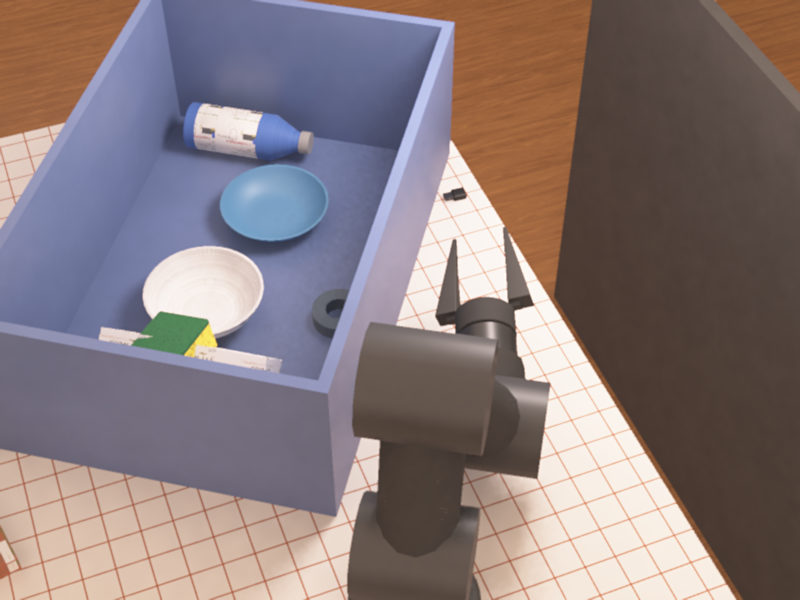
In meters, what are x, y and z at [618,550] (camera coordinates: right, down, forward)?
(0.232, 0.266, 1.388)

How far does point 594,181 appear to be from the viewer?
7.394 ft

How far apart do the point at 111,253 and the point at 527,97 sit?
153.8 centimetres

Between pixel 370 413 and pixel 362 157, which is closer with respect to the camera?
pixel 370 413

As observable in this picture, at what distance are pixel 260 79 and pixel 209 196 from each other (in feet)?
0.572

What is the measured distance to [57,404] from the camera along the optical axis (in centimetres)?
137.9

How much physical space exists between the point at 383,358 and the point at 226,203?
0.666 meters

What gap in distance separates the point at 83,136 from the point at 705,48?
83.8 cm

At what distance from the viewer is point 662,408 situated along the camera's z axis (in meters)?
2.247

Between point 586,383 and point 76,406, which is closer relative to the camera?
point 76,406

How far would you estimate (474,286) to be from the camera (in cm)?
163.9

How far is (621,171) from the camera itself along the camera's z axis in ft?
7.021

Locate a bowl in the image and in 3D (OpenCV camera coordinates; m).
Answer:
(274, 203), at (-0.166, -0.128, 1.729)

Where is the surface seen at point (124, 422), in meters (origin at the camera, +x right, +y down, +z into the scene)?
(-0.290, 0.129, 1.374)

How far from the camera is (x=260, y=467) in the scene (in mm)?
1378

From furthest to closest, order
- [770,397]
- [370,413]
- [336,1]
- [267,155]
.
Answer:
[336,1] > [770,397] > [267,155] > [370,413]

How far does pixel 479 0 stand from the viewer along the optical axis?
10.661ft

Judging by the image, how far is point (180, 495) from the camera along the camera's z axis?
1435 mm
